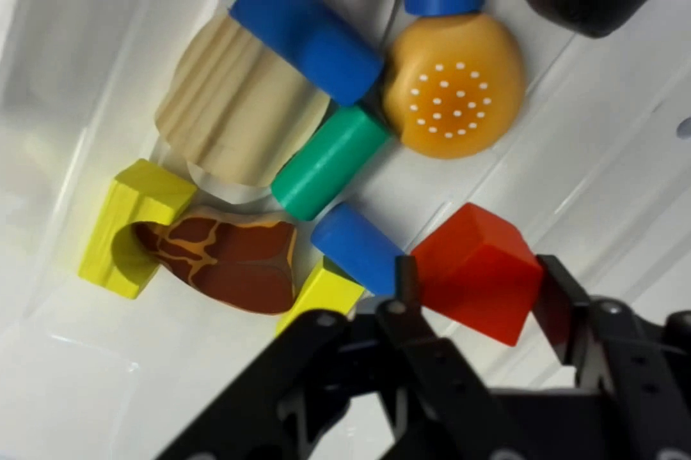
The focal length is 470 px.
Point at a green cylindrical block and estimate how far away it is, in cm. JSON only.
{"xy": [320, 170], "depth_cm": 21.8}
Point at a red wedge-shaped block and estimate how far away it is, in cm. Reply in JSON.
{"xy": [479, 269], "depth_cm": 15.1}
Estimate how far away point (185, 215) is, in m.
0.238
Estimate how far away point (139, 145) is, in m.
0.233
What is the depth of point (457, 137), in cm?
22.3
